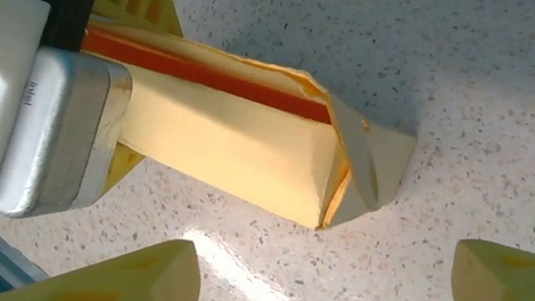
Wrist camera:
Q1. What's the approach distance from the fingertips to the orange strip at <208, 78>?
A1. roughly 84 millimeters

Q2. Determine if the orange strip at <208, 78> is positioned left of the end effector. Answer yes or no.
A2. yes

